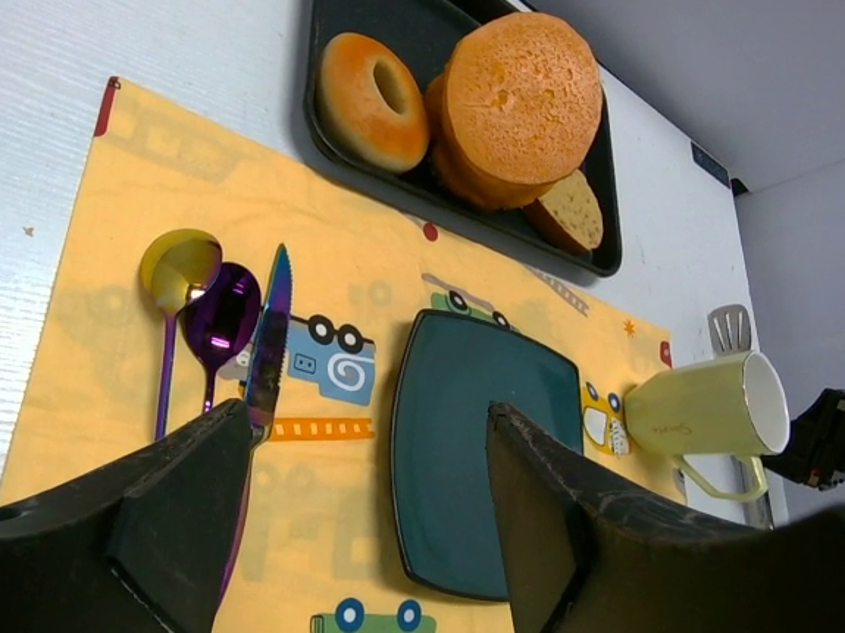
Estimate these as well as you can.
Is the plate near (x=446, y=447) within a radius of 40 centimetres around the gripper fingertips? yes
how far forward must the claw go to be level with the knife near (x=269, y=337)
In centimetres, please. Still 13.2 centimetres.
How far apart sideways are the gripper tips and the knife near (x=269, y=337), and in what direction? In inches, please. About 2.5 inches to the left, I think.
